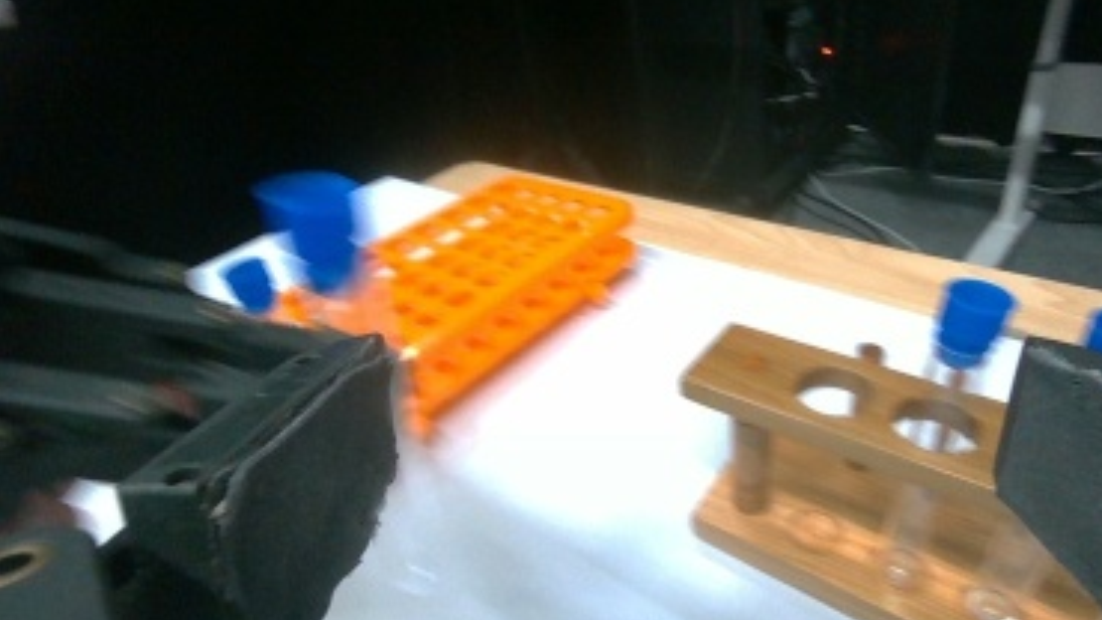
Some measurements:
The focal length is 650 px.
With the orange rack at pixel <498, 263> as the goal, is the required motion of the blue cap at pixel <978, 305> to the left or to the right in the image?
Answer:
left
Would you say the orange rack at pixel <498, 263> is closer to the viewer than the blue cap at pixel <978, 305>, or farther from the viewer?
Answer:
farther
